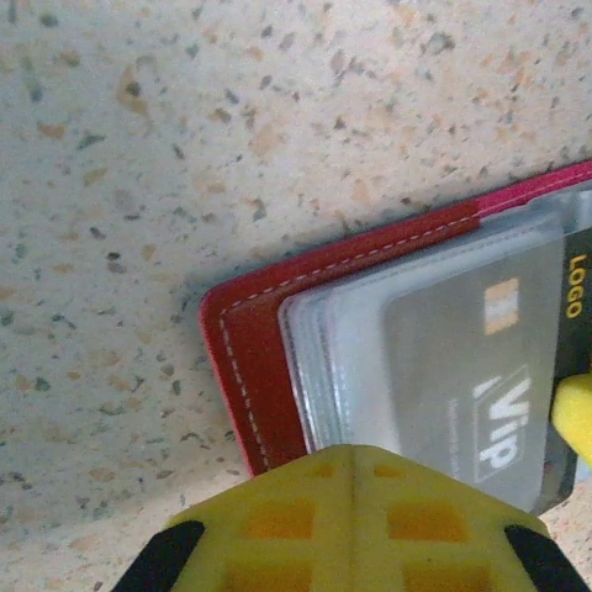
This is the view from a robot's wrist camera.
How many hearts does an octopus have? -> An octopus has three hearts.
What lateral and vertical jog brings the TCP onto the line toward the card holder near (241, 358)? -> 19 mm left and 26 mm up to line up with the card holder near (241, 358).
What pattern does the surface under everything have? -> Speckled, with tan and grey flecks
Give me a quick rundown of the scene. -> A red and pink card holder with clear plastic sleeves lies open on a pale speckled surface. A grey card with a chip and the word "Vip" sits in the sleeves. Yellow gripper parts show at the bottom and right edges.
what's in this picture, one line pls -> A reddish card holder with a grey card in clear sleeves, on a speckled surface in front of a yellow gripper.
